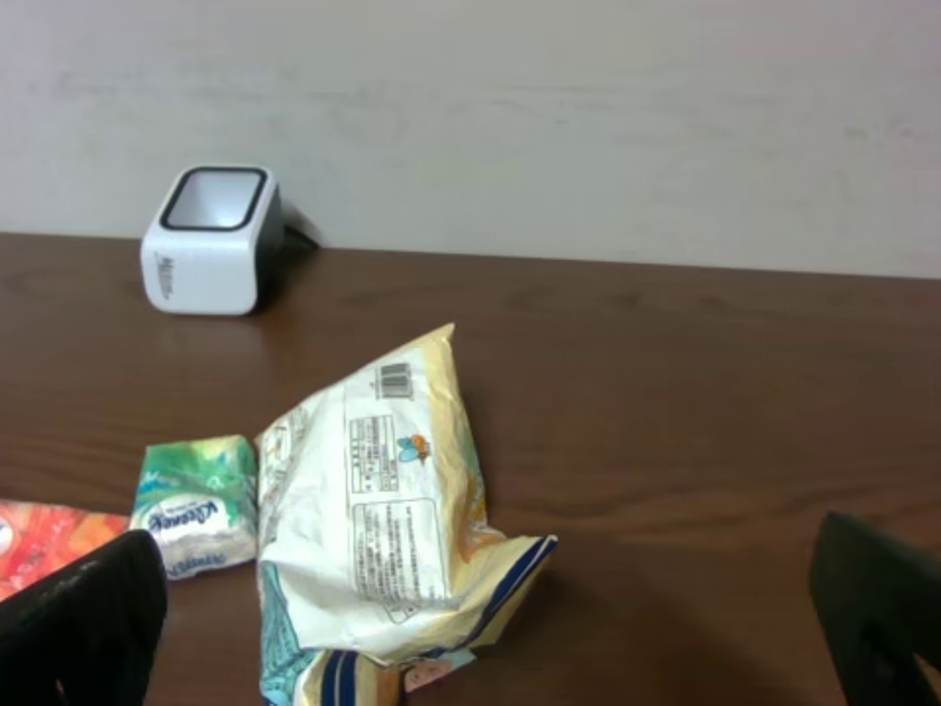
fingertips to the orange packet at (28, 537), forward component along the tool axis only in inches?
5.5 inches
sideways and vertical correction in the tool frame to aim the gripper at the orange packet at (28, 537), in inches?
left: 7.6 inches, then down: 4.5 inches
